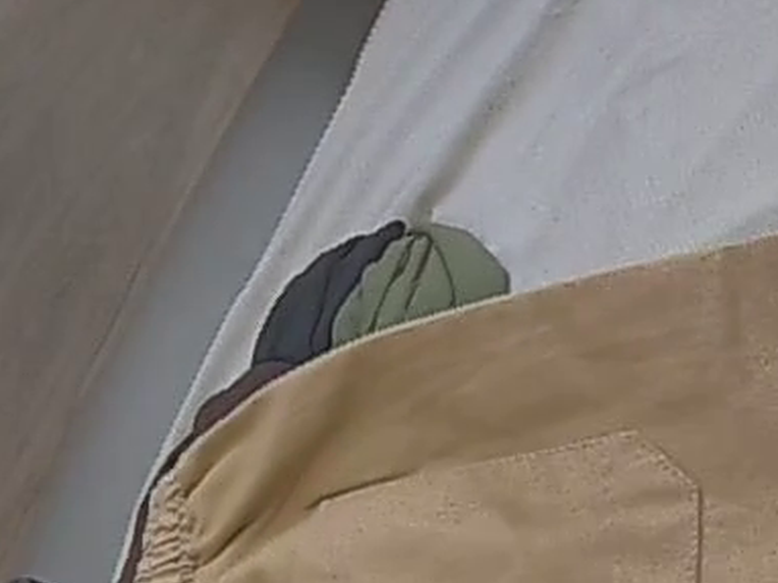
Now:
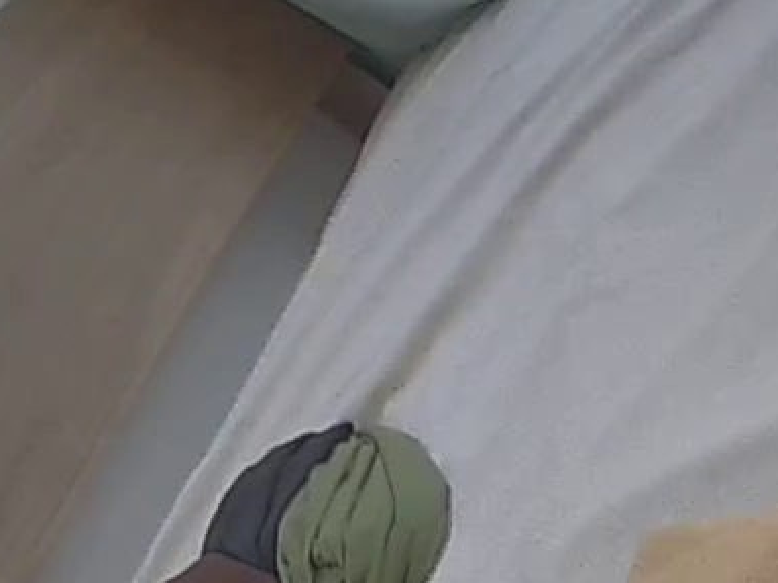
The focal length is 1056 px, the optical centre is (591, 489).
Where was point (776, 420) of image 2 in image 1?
out of view
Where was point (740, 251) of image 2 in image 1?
out of view
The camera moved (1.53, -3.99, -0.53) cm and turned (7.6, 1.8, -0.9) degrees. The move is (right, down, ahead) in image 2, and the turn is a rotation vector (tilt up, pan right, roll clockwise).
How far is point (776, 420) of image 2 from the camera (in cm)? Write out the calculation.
In image 1: out of view, so can't triangulate
Estimated depth ≈ 35.5 cm
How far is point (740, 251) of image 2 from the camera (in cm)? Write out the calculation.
In image 1: out of view, so can't triangulate
Estimated depth ≈ 43.9 cm
